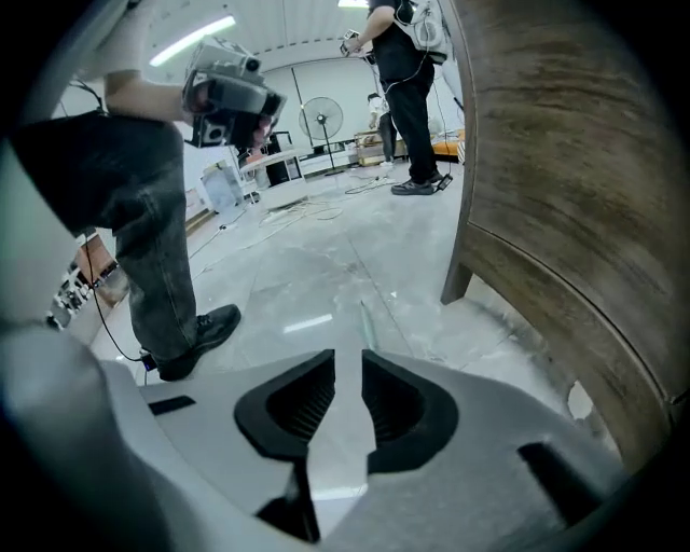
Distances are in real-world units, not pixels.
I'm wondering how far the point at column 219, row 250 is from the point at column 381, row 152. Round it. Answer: 395 centimeters
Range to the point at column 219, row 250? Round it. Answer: 94 centimeters
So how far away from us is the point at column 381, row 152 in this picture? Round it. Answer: 332 centimeters
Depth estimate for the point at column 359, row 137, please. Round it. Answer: 333 centimeters
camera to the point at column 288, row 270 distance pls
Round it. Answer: 59 centimeters
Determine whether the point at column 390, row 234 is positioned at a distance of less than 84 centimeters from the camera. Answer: yes
